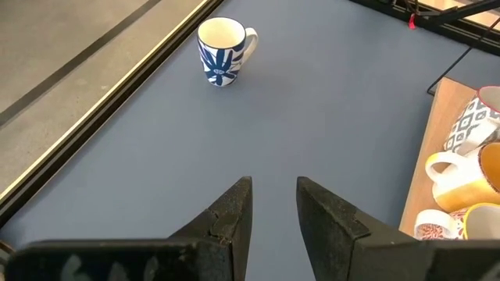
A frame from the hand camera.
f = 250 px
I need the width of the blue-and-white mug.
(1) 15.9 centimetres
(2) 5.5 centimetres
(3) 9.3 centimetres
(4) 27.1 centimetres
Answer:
3
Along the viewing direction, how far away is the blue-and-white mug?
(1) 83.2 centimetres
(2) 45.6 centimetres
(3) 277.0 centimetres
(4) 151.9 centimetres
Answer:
2
